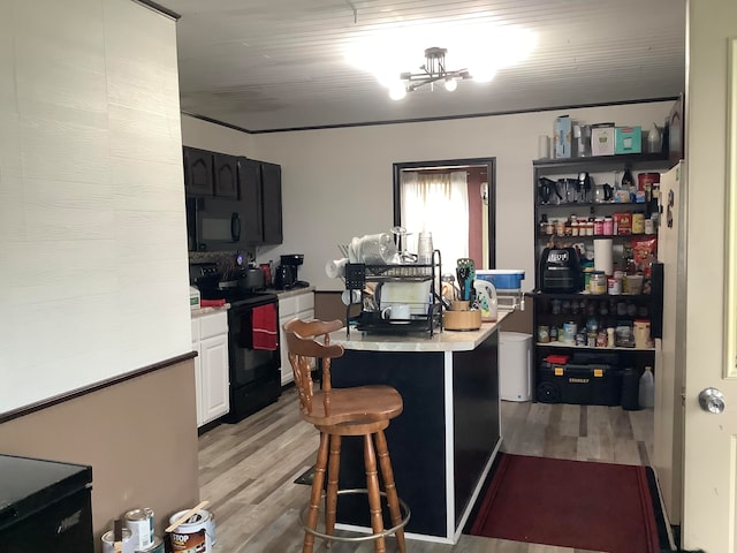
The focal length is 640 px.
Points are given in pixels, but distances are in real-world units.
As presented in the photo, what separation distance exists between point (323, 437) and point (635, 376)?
3.28 m

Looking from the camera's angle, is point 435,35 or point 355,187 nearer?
point 435,35

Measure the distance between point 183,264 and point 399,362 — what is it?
111 cm

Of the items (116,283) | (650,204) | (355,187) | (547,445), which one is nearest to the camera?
(116,283)

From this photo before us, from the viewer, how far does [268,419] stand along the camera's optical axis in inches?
194

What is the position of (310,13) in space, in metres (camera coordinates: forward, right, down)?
(3.11, -0.28, -1.27)

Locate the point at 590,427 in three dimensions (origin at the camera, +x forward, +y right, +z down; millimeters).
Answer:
(4617, 1593, 1088)

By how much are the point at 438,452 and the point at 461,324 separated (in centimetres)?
64

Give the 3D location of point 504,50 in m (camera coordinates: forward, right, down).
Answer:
(3.78, 0.80, -1.33)

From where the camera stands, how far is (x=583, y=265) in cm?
553

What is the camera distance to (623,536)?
297 cm

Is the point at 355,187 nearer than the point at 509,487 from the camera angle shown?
No

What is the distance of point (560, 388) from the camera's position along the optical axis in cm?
528

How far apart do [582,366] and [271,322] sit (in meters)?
2.55

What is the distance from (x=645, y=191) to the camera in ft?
17.1

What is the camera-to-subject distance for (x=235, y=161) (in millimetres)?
5422

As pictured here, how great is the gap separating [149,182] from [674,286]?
7.65ft

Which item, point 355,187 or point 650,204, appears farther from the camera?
point 355,187

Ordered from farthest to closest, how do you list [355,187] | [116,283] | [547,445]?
[355,187] → [547,445] → [116,283]

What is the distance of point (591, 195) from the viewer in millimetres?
5402

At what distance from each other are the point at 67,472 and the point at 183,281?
1.50m

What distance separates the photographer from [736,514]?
1.80 meters

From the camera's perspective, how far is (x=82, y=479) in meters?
1.62
